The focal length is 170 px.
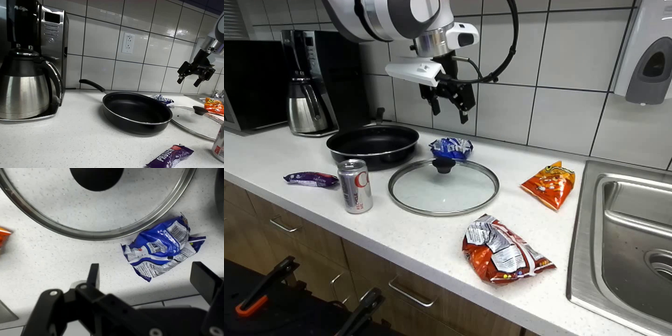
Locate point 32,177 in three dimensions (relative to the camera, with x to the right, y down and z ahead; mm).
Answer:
(-112, -106, 241)

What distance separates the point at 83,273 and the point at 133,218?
171 millimetres

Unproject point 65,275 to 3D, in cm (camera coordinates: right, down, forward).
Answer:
(-10.3, 5.3, 38.0)

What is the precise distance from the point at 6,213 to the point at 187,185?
0.288 m

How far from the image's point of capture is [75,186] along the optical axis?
0.834 feet

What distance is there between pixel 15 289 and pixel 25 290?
0.068 feet

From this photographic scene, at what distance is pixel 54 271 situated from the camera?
1.210ft

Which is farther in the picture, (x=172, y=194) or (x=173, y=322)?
(x=172, y=194)

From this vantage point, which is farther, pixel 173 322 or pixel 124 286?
pixel 124 286

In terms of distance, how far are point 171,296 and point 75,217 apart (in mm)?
340

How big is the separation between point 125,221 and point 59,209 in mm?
112

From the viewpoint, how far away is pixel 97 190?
0.633 feet

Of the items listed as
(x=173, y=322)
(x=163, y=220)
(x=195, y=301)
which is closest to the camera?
(x=173, y=322)

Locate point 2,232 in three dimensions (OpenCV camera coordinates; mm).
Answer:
(-183, -32, 285)

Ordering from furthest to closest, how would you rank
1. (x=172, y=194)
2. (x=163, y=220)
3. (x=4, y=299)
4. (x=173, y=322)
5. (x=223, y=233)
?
(x=4, y=299) → (x=223, y=233) → (x=163, y=220) → (x=172, y=194) → (x=173, y=322)

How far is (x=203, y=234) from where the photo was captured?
0.333 m

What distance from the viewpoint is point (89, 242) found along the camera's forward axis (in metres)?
0.326

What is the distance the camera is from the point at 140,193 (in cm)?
26.8

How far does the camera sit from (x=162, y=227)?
0.280 m

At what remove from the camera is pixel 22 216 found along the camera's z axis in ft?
0.918

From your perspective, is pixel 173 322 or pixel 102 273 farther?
pixel 102 273

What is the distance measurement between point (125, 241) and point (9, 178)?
0.689ft

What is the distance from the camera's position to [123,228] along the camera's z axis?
1.006ft
